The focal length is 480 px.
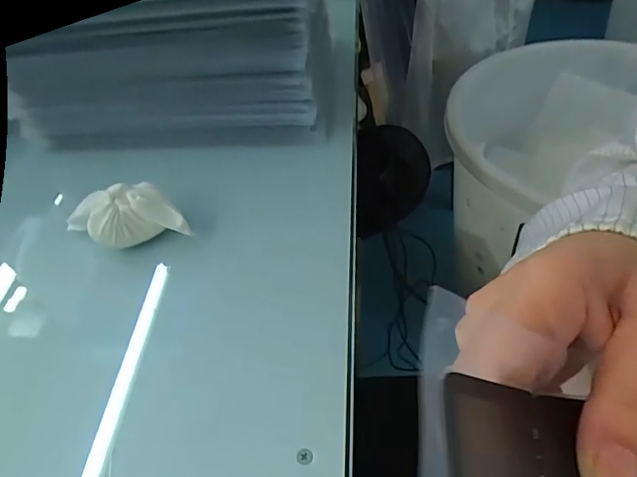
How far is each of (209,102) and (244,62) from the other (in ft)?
0.16

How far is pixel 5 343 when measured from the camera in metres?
1.30

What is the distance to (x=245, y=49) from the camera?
0.38 meters

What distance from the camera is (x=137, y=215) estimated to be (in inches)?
13.56

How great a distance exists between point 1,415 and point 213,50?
4.272ft

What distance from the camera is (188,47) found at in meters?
0.38

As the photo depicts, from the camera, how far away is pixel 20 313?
134.8 cm

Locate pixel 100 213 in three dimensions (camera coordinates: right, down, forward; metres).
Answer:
(-0.154, -0.018, 0.336)

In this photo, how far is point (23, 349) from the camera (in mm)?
1321

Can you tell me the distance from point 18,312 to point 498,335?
1522 millimetres

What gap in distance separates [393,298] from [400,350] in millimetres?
103

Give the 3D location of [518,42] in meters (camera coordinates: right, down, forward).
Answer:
(0.434, -0.427, 1.038)

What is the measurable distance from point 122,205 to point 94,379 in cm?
124.8

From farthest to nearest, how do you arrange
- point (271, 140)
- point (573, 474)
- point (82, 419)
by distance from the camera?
point (82, 419)
point (271, 140)
point (573, 474)

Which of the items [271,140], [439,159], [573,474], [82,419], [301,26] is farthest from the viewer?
[82,419]

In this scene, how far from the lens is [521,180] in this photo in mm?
1037

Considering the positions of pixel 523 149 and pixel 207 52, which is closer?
pixel 207 52

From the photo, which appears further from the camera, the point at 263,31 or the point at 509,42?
the point at 509,42

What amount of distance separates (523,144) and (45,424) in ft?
4.58

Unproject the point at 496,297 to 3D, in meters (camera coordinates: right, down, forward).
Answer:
(0.056, 0.019, 0.150)

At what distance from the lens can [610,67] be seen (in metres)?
0.96

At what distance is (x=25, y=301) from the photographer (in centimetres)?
136.4

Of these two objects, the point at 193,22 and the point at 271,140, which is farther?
the point at 271,140
